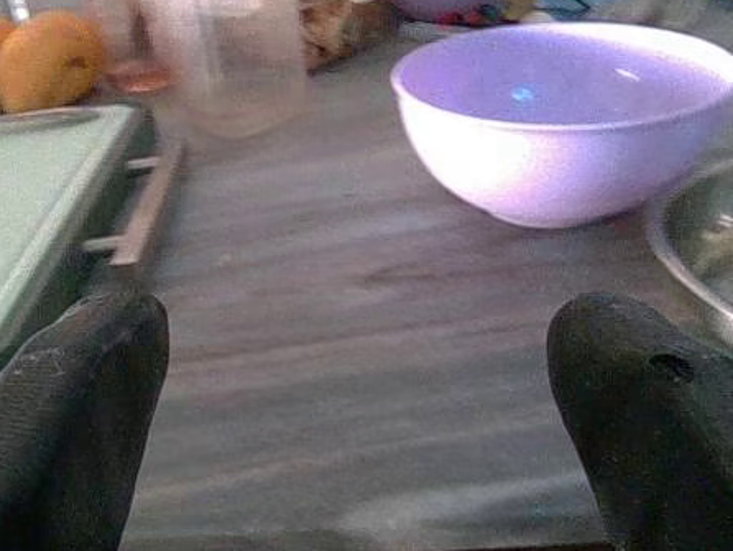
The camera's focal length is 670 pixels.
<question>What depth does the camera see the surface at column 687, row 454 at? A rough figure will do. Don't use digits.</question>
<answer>Sixty-eight millimetres</answer>
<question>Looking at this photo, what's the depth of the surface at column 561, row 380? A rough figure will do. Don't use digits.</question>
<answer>Ninety-eight millimetres</answer>
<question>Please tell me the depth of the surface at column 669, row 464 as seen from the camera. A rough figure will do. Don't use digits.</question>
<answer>Seventy-one millimetres</answer>
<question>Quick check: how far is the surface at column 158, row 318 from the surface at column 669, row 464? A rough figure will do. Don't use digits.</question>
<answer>Sixty-nine millimetres</answer>
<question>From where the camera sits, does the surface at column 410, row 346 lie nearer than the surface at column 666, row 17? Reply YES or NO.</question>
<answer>YES</answer>
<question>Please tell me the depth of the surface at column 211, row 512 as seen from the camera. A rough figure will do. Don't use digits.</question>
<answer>One hundred eighty millimetres</answer>
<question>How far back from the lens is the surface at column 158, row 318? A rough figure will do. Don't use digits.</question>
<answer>Ninety-five millimetres</answer>
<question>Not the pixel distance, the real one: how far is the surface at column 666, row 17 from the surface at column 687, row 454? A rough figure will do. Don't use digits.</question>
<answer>Five hundred seventy millimetres</answer>
